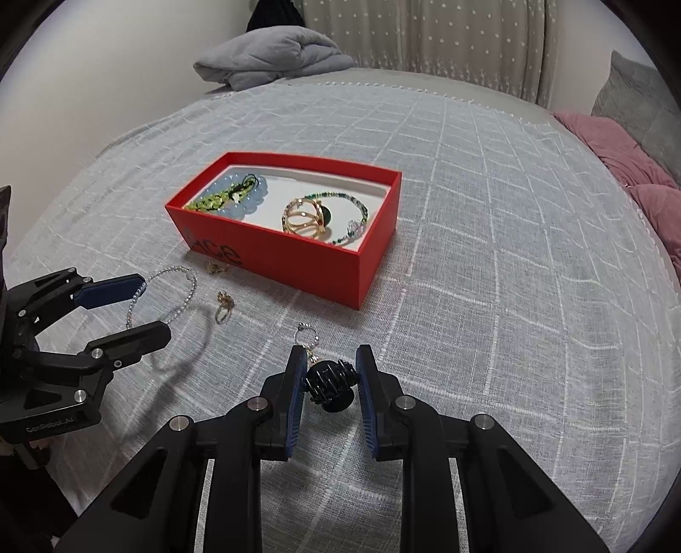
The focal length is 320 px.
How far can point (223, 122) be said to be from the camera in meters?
0.57

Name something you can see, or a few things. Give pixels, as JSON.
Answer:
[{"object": "dark green bead chain", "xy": [340, 196]}]

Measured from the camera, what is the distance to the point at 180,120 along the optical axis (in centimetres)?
67.6

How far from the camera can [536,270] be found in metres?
0.21

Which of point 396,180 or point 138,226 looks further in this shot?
point 138,226

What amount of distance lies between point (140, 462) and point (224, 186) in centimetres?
24.5

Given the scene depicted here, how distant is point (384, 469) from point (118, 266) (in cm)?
33.3

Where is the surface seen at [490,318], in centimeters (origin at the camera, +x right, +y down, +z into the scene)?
(11.7, 2.2, 18.3)

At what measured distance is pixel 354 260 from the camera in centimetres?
15.1

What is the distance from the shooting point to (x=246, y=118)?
1.862 feet

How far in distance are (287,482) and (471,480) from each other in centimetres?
11.9

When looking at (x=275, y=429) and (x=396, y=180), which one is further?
(x=396, y=180)

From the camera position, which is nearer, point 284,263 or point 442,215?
point 284,263

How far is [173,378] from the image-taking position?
0.17m

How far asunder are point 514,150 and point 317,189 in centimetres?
48.1

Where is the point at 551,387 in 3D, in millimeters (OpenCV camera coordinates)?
(156, 71, 143)

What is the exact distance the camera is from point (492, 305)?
0.624 feet

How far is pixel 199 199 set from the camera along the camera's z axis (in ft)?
0.74
